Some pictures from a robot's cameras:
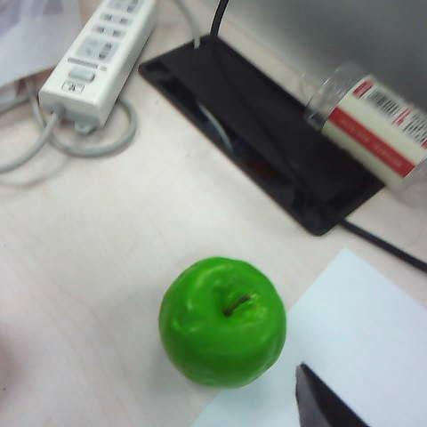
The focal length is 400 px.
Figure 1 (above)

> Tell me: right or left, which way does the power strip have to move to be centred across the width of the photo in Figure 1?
right
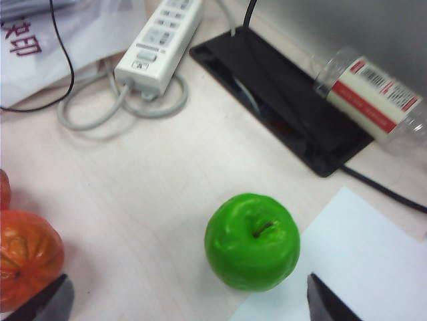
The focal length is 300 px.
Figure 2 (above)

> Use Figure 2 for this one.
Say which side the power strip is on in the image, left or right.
left
